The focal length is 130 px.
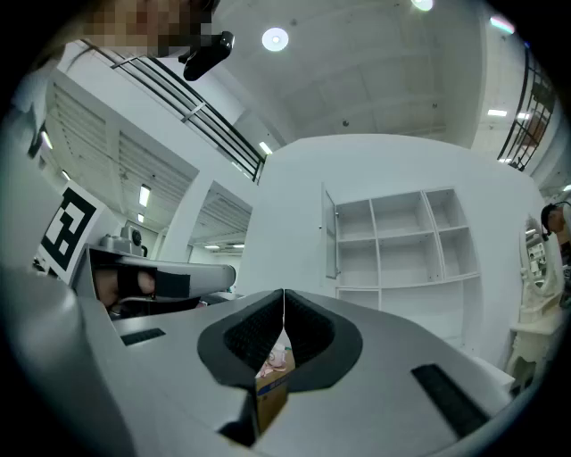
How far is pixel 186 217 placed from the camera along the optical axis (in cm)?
124.7

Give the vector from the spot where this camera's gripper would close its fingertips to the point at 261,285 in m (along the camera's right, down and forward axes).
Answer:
(-0.261, 0.606, 1.318)

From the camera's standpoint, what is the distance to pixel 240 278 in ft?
5.379

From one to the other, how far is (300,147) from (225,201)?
5.302 ft

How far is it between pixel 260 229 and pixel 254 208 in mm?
461

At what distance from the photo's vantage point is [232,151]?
2240 mm

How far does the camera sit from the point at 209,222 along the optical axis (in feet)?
10.433

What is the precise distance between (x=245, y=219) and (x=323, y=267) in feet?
8.146

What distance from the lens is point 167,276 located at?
73 mm

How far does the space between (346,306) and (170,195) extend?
300.8cm

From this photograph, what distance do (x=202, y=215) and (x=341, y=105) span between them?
4795mm

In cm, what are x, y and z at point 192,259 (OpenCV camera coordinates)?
(-432.2, 153.2, 542.4)

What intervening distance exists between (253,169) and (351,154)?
1.784 meters

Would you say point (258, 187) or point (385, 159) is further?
point (258, 187)

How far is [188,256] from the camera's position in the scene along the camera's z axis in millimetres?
5370

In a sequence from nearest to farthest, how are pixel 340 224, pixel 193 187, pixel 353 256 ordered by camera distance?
pixel 353 256, pixel 340 224, pixel 193 187

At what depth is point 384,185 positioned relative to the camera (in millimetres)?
1119

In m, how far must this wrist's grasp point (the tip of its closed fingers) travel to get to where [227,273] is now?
0.045

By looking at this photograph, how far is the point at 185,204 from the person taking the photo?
1250 millimetres

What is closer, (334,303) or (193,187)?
(334,303)

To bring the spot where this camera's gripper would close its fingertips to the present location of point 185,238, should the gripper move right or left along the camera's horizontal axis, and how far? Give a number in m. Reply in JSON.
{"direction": "left", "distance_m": 1.049}

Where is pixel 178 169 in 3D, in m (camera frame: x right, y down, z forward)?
(-1.379, -0.736, 1.398)

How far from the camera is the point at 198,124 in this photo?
1622 millimetres

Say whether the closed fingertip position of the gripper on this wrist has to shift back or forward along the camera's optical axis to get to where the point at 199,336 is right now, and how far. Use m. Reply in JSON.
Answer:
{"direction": "back", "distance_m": 0.062}

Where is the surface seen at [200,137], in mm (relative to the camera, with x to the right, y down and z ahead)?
(-1131, -1168, 1422)

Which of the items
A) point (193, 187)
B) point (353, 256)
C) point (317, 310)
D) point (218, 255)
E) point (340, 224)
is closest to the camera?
point (317, 310)

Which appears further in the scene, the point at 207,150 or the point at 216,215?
the point at 216,215
